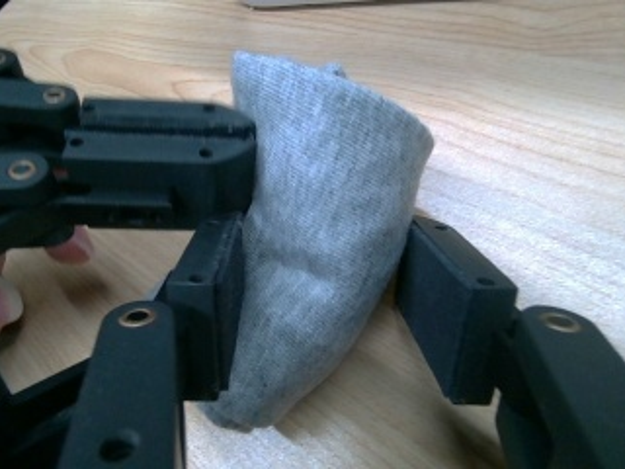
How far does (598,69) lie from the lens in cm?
12.1

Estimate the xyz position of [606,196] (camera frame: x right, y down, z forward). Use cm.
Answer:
(6.9, -0.9, 10.4)

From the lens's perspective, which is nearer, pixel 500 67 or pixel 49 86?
pixel 49 86

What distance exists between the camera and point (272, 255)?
8.6 cm

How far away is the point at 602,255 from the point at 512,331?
43mm

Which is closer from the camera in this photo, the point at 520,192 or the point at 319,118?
the point at 319,118

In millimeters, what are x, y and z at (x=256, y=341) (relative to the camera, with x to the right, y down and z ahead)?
(-11, 21, 84)

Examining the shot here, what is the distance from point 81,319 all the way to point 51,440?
104 mm

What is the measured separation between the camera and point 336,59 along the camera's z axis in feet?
0.538

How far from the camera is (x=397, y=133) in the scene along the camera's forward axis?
0.259 feet

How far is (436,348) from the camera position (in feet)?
0.259

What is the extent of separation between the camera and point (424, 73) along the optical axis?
0.144m

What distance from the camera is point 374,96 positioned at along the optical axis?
0.076 metres

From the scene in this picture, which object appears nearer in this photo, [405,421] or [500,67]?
[405,421]

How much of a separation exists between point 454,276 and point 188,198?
5.7cm

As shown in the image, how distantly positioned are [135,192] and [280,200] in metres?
0.034

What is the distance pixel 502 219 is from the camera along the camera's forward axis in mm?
111

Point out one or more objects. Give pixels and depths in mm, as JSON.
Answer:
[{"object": "pouch", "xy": [333, 167], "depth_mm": 78}]
